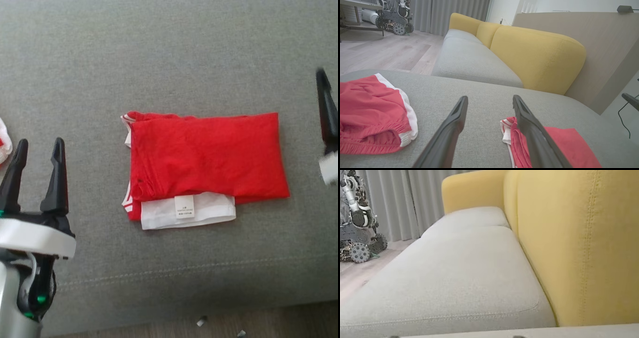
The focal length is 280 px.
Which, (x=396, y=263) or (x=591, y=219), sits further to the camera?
(x=396, y=263)

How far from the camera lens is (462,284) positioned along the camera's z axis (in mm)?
709

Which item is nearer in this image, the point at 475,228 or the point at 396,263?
the point at 396,263

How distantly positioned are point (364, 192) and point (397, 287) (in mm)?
2550

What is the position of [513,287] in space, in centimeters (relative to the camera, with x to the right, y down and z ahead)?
(5.9, 8.2, 70.1)

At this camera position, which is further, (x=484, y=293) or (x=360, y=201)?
(x=360, y=201)

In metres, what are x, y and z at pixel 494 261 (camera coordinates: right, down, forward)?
(0.016, 0.024, 0.904)

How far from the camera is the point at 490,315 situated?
60.2 cm

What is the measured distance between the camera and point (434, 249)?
3.634 ft

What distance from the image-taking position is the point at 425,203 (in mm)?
3743

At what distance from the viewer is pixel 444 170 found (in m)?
3.67

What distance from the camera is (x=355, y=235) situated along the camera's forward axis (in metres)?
2.92

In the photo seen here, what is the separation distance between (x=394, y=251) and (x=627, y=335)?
3.04 m

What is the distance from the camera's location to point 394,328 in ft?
1.95

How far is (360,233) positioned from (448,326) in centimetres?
268.0

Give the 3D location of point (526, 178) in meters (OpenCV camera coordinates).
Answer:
(0.138, -0.281, 1.192)

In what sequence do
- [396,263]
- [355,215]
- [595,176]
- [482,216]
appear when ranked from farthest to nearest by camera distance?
[355,215], [482,216], [396,263], [595,176]

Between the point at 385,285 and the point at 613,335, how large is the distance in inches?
23.65

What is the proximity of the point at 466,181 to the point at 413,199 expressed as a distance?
1162mm

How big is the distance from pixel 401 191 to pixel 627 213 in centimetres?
354.9

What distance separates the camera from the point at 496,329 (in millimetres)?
594

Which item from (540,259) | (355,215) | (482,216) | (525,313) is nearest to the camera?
(525,313)

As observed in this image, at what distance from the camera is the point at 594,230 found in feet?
1.72
